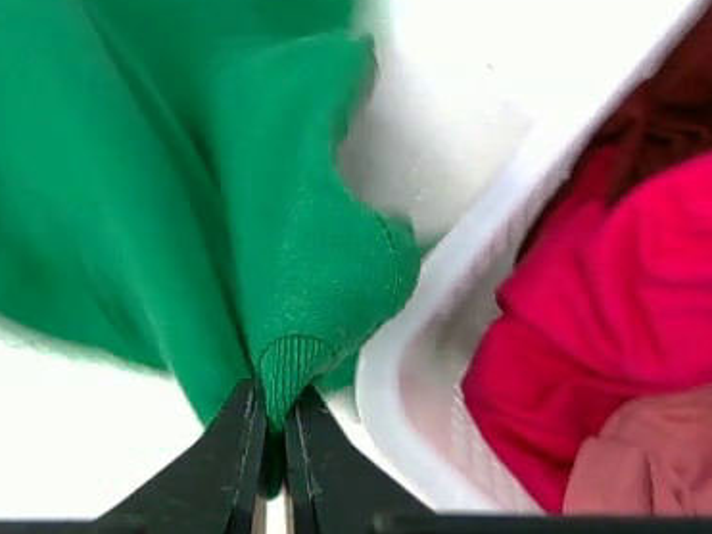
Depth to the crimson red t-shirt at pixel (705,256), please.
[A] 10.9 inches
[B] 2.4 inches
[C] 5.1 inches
[A] 10.9 inches
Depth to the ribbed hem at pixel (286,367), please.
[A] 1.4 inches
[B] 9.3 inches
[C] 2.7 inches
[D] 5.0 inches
[D] 5.0 inches
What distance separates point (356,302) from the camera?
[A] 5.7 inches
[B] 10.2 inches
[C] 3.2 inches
[A] 5.7 inches
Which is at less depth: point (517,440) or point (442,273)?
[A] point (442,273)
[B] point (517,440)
[A] point (442,273)
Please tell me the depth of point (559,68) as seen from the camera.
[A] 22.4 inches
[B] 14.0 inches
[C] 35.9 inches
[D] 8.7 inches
[B] 14.0 inches
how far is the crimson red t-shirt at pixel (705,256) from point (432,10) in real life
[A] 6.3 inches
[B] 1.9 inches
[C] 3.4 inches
[A] 6.3 inches
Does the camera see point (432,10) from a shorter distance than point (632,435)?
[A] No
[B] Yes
[A] No
